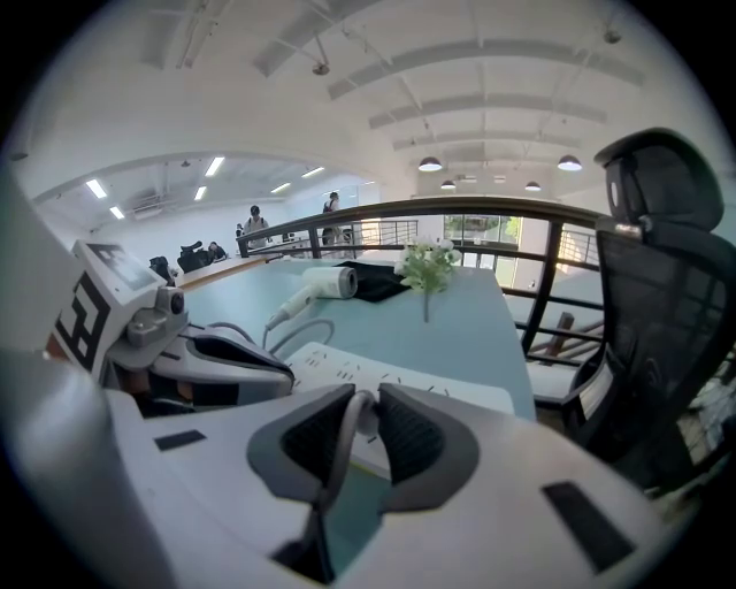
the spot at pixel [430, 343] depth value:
0.23 m
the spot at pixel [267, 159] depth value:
2.05 m
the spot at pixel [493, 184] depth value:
4.46 m
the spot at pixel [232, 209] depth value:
4.24 m
